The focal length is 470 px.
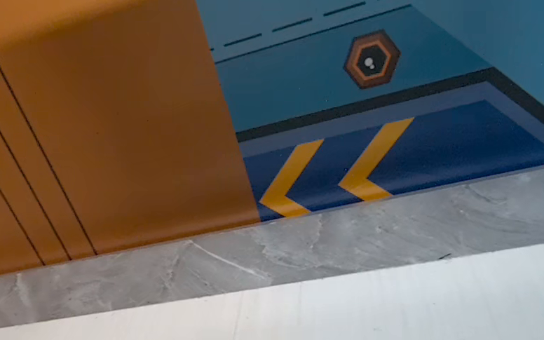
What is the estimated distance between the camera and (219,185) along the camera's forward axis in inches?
19.46

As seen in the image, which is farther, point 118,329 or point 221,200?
point 221,200

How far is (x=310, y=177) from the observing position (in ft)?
1.584

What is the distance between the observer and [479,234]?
369 mm

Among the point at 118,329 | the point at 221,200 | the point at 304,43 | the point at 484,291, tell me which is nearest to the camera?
the point at 484,291

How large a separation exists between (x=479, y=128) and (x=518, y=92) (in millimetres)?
40

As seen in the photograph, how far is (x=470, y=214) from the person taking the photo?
15.50 inches

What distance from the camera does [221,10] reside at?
0.424m

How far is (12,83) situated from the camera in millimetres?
460

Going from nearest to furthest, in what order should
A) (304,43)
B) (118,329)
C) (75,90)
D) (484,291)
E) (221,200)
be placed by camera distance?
(484,291) → (118,329) → (304,43) → (75,90) → (221,200)

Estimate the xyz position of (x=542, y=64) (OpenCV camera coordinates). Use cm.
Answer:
(22.7, -8.0, 42.8)

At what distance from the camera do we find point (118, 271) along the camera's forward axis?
46.0 cm

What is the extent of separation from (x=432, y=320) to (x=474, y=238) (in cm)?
16.7

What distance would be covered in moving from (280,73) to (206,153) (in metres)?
0.105

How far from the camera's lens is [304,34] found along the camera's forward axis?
0.428 metres

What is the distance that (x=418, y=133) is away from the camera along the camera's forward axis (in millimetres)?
458

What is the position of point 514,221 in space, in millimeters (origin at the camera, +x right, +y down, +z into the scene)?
(184, 39, 371)

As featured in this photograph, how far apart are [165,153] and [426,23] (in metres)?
0.264

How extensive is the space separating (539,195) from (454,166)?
9.1cm

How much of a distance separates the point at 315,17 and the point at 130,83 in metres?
0.178

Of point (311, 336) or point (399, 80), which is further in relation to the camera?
point (399, 80)

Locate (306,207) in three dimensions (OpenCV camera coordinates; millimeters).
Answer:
(35, 39, 497)
